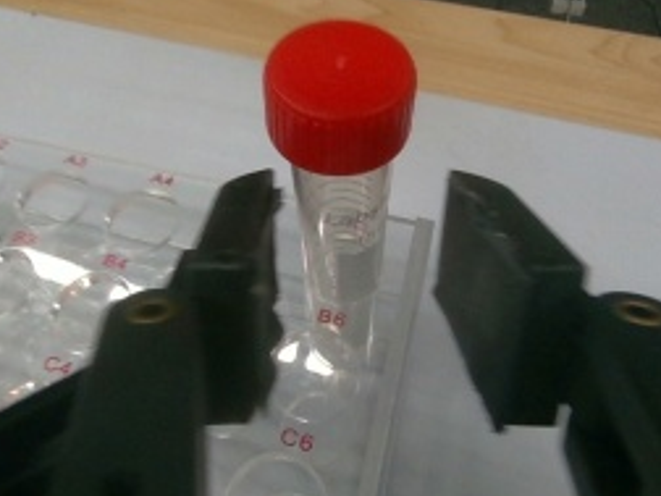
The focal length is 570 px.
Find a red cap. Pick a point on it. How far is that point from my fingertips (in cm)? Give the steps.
Where the fingertips would meet: at (348, 221), depth: about 11.2 cm
Red cap: at (339, 69), depth: about 7.6 cm
Ahead = object depth - fingertip depth = 7.6 - 11.2 = -3.6 cm
Right of the fingertips: about -0.4 cm
Down from the fingertips: about -2.2 cm
Distance = sqrt(ahead^2 + right^2 + down^2) = sqrt((-3.6)^2 + (-0.4)^2 + (-2.2)^2) = 4.2 cm
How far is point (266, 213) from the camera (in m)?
0.086
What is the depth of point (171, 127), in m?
0.248
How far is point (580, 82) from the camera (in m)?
0.280
